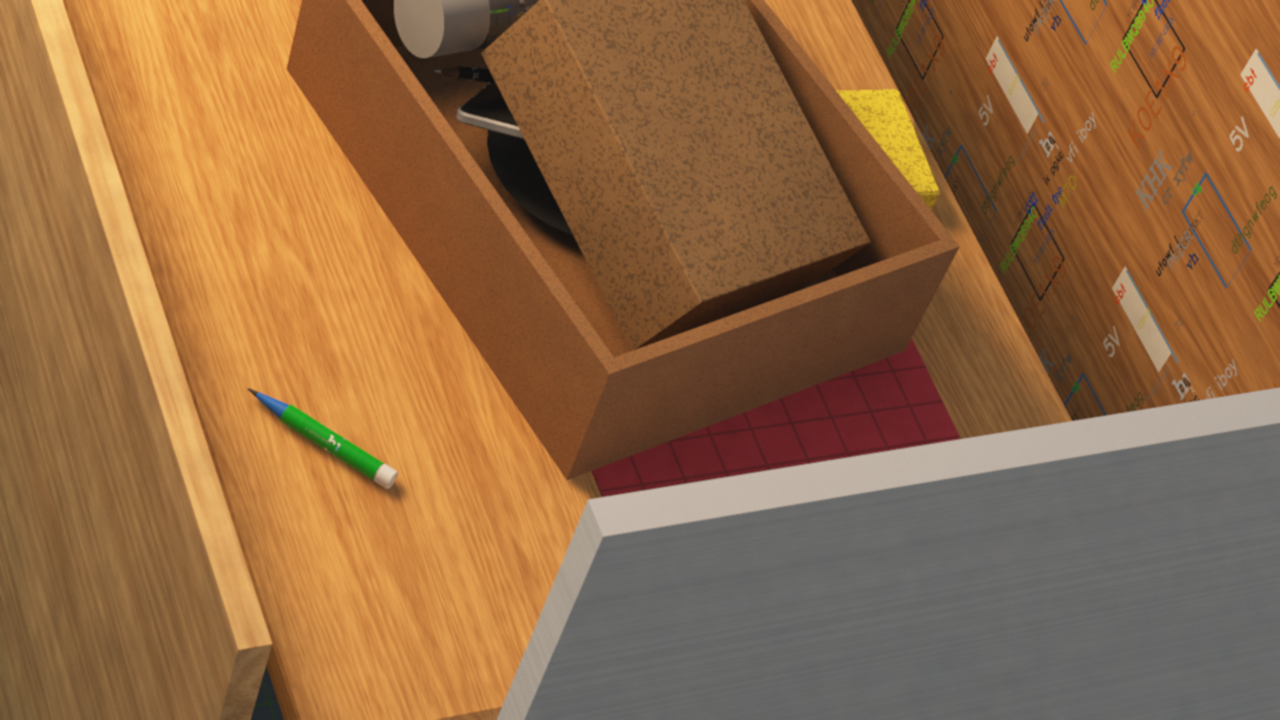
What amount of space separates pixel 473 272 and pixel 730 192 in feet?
0.610

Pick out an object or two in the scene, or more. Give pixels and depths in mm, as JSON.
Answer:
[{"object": "marker", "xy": [330, 440], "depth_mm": 1883}]

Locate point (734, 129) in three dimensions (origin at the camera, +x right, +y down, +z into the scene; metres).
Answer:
(0.066, -0.161, 1.990)

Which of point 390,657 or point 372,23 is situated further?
point 372,23

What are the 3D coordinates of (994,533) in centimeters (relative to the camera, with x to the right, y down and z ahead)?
(17.3, 8.4, 138.3)

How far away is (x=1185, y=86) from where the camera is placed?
2478 mm

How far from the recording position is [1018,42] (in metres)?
2.715

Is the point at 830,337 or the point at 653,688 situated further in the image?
the point at 830,337

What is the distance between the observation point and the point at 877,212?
80.22 inches

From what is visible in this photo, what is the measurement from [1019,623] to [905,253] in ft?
1.750

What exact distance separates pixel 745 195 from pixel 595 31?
0.504ft

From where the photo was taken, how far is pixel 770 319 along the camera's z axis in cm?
190.7

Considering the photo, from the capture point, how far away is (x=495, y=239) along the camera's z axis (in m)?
1.908

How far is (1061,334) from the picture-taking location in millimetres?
2712

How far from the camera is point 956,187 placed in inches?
112.39

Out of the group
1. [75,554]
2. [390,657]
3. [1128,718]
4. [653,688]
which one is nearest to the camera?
[653,688]

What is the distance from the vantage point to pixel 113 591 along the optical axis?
6.137 feet

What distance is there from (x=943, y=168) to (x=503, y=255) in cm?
105.4
